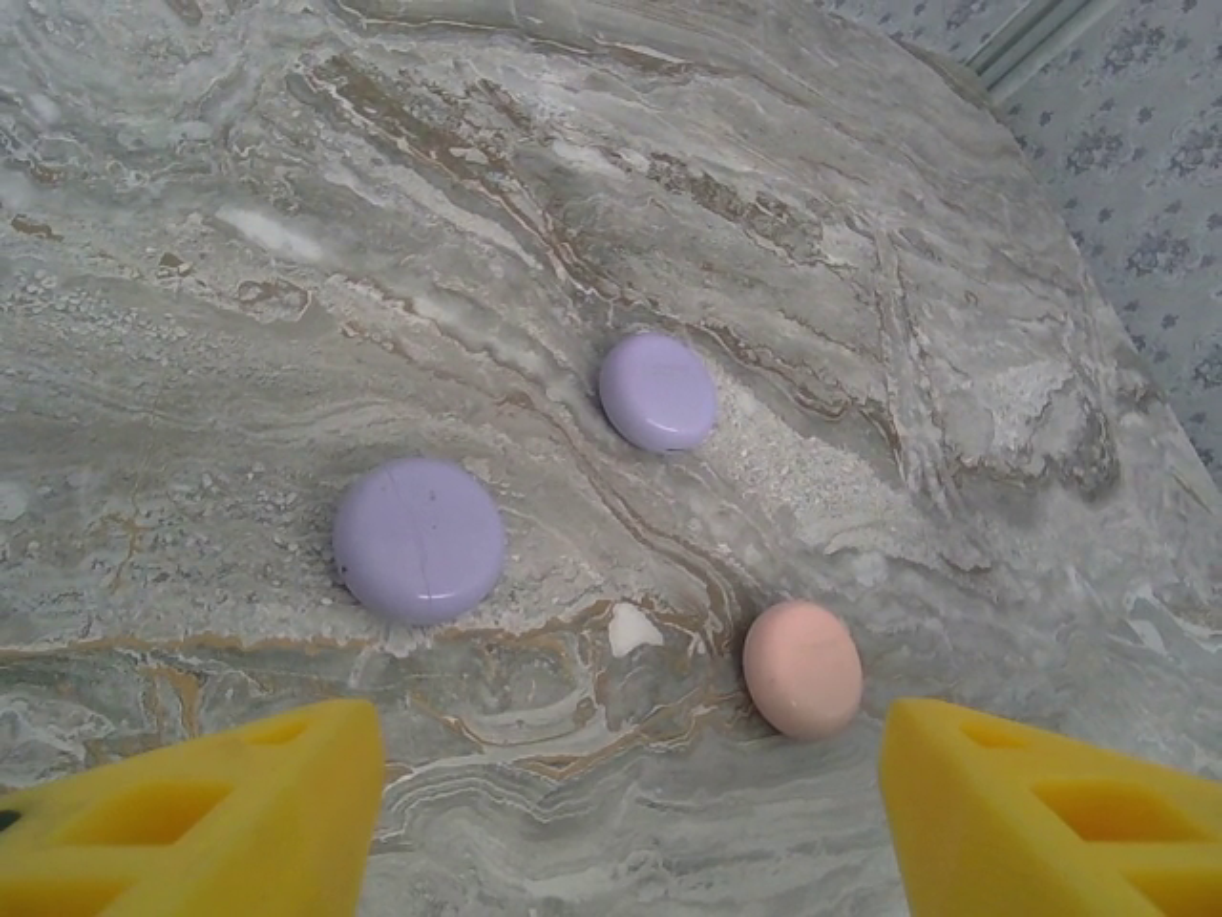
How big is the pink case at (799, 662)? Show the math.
True size ≈ 4.9 cm
Opposite edges: (780, 602), (824, 736)
Apparent size = √((824 − 780)² + (736 − 602)²) = 141 px
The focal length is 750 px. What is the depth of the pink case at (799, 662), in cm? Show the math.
Depth = focal length × true size / apparent size = 750 × 4.9 / 141 = 26.1 cm
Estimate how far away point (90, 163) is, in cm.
22.3
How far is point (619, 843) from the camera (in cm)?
22.5
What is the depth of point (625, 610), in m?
0.259
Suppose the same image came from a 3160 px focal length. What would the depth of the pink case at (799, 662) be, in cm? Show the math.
Depth = focal length × true size / apparent size = 3160 × 4.9 / 141 = 109.8 cm
